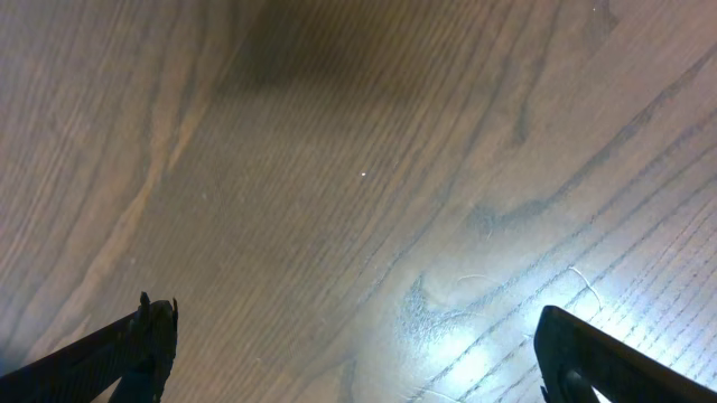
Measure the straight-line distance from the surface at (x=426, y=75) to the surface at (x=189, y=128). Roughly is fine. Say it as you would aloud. One hundred sixty-one millimetres.
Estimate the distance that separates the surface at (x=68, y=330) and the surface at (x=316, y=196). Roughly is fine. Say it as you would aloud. Two hundred forty millimetres.
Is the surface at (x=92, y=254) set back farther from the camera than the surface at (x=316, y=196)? Yes.
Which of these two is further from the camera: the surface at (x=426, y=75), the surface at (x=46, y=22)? The surface at (x=46, y=22).
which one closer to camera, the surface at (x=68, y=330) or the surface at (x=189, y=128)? The surface at (x=189, y=128).
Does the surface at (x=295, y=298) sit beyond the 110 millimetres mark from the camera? Yes.
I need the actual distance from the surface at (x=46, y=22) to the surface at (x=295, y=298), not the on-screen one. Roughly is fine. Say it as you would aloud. Two hundred sixty-seven millimetres.
